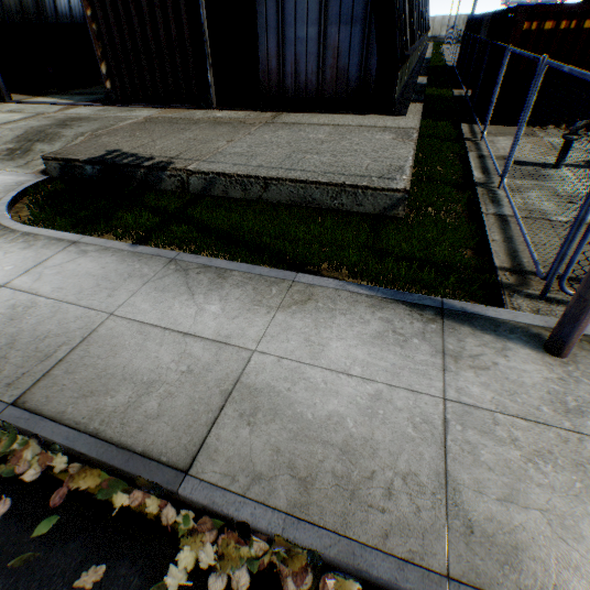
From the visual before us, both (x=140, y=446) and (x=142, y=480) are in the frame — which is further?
(x=140, y=446)

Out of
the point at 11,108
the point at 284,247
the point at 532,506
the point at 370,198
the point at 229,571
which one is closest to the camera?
the point at 229,571

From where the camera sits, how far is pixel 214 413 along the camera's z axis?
3.09 metres

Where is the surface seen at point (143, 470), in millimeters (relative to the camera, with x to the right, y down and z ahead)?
(-1174, 1354, 2685)

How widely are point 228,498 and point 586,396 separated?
3184mm

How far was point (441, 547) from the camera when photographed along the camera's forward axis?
7.76ft

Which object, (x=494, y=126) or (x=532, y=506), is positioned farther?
(x=494, y=126)

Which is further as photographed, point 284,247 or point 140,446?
point 284,247

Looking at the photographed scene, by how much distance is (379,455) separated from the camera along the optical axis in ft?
9.30

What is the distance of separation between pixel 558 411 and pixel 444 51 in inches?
1996

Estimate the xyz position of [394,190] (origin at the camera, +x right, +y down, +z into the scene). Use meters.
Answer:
(1.66, -1.76, 6.02)

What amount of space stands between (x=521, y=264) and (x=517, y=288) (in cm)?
64

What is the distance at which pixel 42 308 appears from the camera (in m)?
4.20

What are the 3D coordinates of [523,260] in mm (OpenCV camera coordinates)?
(3156, -487, 5104)

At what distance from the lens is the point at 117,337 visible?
3823 mm

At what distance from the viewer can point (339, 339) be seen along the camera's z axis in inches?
151

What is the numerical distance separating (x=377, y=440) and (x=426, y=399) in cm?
66

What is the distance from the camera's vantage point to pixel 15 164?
874 cm

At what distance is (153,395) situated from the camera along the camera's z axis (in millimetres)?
3226

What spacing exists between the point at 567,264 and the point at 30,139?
12853 mm

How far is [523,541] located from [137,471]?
270 cm

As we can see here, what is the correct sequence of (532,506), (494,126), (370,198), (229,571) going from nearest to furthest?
(229,571), (532,506), (370,198), (494,126)

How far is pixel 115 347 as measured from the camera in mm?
3703
